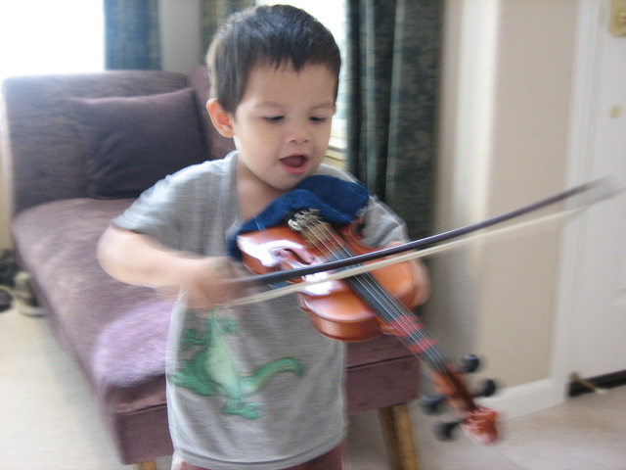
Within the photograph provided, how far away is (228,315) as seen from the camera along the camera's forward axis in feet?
2.66

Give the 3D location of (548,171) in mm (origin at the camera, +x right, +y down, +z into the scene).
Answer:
(602, -161, 1652)

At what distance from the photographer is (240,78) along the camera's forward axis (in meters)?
0.79

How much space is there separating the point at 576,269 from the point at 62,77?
2058mm

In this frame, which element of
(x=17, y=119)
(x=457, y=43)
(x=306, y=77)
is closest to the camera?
(x=306, y=77)

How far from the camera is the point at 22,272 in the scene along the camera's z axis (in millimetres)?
2504

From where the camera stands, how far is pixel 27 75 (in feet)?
8.41

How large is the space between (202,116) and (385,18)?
1.17m

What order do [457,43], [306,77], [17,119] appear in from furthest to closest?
[17,119] > [457,43] > [306,77]

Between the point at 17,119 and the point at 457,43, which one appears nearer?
the point at 457,43

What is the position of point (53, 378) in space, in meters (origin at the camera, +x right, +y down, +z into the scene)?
(-0.81, 0.45, 2.03)

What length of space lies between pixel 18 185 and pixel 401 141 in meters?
1.57

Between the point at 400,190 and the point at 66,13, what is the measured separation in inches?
80.3

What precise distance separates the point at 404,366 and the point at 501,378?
0.43 meters

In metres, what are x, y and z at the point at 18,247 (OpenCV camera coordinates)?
(-1.10, 0.05, 2.40)

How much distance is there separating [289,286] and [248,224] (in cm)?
17

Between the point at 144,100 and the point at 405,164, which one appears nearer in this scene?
the point at 405,164

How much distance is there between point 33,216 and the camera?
235cm

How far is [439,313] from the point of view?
1813 mm

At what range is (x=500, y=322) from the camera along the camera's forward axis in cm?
171

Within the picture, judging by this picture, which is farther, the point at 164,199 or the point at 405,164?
the point at 405,164

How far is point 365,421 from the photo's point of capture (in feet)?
5.84

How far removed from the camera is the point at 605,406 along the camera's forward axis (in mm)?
1860
